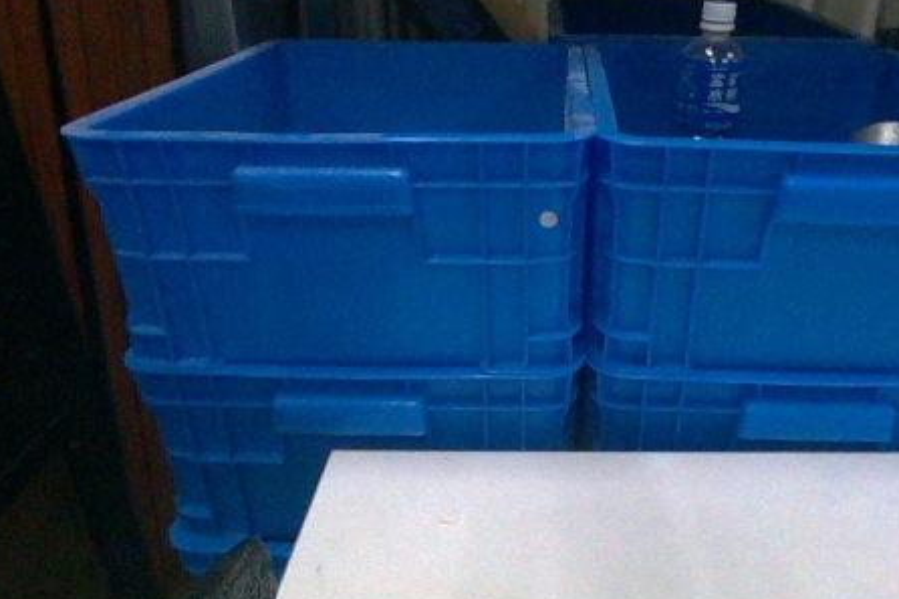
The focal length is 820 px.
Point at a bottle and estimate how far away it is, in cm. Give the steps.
Pixel: (712, 69)
Opposite edges: (679, 66), (741, 70)
Size in the image = sqrt((741 - 679)**2 + (70 - 66)**2) = 62 px
True size ~ 5.8 cm
Depth = focal length * true size / size in the image = 820 * 5.8 / 62 = 76.7 cm
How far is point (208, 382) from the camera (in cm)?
54.6
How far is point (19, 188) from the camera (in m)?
0.827
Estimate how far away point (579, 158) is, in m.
0.474
